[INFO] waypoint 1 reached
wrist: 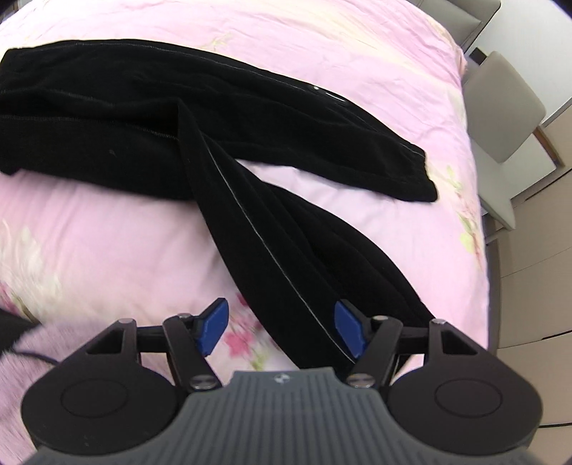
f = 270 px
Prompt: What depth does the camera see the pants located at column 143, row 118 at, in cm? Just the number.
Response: 24.8

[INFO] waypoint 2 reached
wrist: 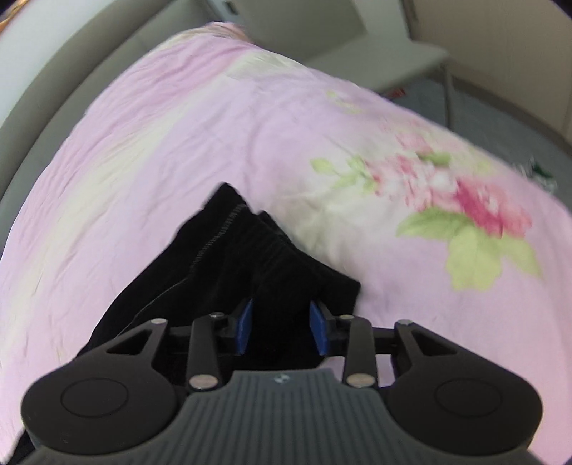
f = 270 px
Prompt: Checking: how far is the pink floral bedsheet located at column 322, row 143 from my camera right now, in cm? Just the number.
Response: 24.6

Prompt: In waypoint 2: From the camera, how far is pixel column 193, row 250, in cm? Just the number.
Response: 17.7

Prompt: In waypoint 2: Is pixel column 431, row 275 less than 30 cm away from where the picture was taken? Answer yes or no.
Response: Yes.

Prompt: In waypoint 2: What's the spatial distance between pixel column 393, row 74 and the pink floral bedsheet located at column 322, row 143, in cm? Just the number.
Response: 50.5

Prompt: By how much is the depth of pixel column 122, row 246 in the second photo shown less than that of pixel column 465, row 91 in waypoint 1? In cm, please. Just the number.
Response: 45.1

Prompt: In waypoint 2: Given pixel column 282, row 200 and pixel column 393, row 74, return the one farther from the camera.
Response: pixel column 393, row 74

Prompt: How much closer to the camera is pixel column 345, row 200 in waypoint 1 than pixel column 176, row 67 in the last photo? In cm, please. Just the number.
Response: 26.7

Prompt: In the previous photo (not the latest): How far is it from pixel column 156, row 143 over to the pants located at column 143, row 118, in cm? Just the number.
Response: 4.2

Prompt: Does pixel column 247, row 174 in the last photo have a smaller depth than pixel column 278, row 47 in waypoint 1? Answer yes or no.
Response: Yes.

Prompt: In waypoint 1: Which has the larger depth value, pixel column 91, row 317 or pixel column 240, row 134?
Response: pixel column 240, row 134

